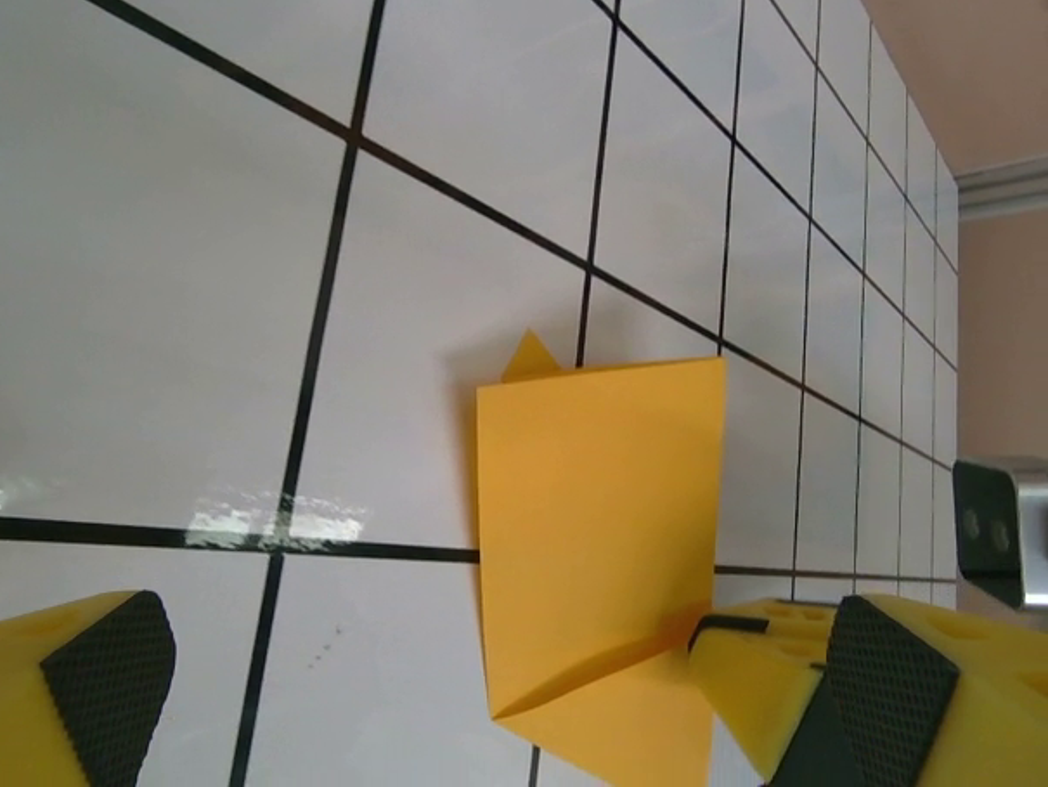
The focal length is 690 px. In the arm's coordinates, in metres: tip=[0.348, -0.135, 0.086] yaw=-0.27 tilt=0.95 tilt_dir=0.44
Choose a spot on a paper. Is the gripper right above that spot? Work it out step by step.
Paper: at (600, 458)
Where the gripper would land: (237, 558)
Offset right in the picture ≈ 0.101 m
Offset up in the picture ≈ 0.020 m
Picture right, in the arm's axes = (cos(yaw), sin(yaw)) = (cos(-0.27), sin(-0.27)) = (0.964, -0.267)
Picture up, in the arm's axes = (-sin(yaw), cos(yaw)) = (0.267, 0.964)
Move = offset right * picture right + offset up * picture up = 0.101 * (0.964, -0.267) + 0.020 * (0.267, 0.964) = (0.103, -0.008) m
Target = tip + move = (0.348, -0.135) + (0.103, -0.008) = (0.451, -0.143) m
Distance to move = sqrt(0.103^2 + (-0.008)^2) = 0.103 m
Lined up (within 0.02 m)? 0.103 >= 0.02, so no
